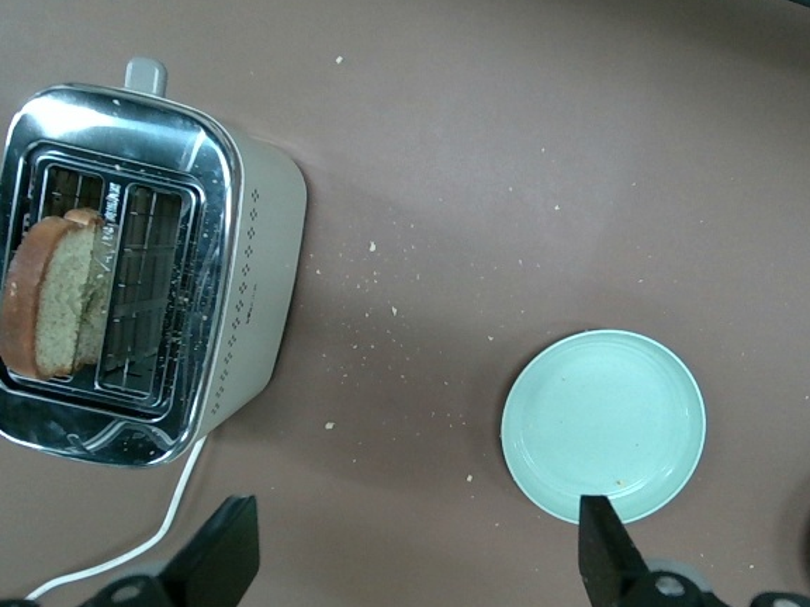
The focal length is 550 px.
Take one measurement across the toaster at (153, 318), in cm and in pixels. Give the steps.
True size ~ 28.3 cm
Edges: (153, 61), (153, 464)
Apparent size = 464 - 61 = 403 px
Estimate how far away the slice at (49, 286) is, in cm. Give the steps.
True size ~ 9.8 cm
Edges: (47, 379), (52, 217)
Apparent size = sqrt((52 - 47)**2 + (379 - 217)**2) = 162 px
Distance from the camera = focal length * true size / apparent size = 550 * 9.8 / 162 = 33.3 cm
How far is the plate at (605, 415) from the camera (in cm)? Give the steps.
True size ~ 20.1 cm
Edges: (501, 426), (705, 426)
Apparent size = 705 - 501 = 204 px
Distance from the camera = focal length * true size / apparent size = 550 * 20.1 / 204 = 54.2 cm
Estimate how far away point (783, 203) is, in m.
0.524
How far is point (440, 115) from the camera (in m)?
0.515
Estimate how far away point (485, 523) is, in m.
0.562
